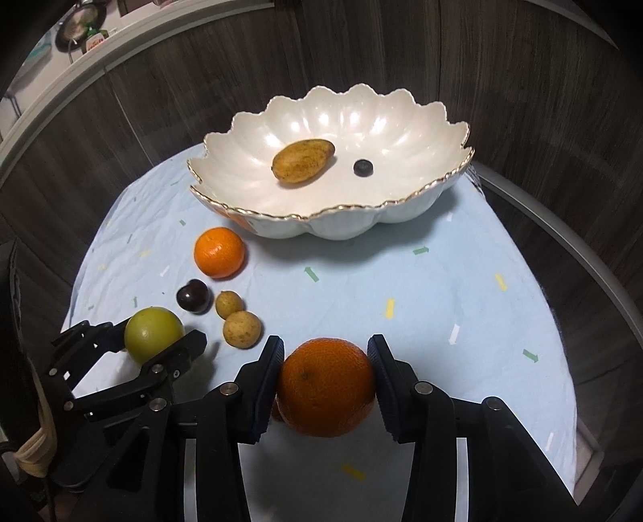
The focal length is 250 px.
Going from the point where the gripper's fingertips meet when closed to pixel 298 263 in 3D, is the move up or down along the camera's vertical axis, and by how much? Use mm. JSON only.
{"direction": "up", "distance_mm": 47}

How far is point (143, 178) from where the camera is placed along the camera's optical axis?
1.189ft

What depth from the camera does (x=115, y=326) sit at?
13.1 cm

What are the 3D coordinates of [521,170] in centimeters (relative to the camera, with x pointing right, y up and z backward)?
(29.9, 16.2, -26.1)

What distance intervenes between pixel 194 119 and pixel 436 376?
0.615 meters

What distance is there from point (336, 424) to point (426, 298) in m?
0.115

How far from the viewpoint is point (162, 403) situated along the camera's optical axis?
63mm

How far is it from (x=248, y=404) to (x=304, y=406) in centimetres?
2.3

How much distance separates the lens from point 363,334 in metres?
0.162

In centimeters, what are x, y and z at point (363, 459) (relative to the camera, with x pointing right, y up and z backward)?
(2.2, -10.8, -11.5)

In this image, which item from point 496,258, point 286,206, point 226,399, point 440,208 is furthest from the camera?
point 286,206

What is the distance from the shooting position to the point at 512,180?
0.949 feet

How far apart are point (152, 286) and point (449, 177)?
28.7 centimetres

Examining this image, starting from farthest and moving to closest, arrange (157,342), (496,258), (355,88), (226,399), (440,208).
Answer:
1. (355,88)
2. (440,208)
3. (496,258)
4. (157,342)
5. (226,399)

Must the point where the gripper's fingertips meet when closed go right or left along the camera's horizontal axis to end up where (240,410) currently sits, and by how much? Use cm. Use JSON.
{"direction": "left", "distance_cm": 2.8}

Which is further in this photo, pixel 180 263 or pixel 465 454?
pixel 180 263

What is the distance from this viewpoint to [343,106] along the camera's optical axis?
28.7 centimetres

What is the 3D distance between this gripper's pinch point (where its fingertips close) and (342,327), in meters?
0.039

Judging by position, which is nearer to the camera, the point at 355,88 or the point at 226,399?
the point at 226,399

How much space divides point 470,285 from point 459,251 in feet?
0.105

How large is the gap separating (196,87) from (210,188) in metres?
0.403

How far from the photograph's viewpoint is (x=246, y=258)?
214 millimetres

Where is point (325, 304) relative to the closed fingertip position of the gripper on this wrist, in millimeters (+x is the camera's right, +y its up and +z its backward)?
(-1, 16, -49)

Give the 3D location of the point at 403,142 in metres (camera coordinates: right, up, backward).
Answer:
(0.096, 0.163, -0.260)

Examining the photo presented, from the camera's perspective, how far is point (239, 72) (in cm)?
39.5

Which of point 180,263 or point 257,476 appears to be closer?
point 257,476

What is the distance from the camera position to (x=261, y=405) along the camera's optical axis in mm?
74
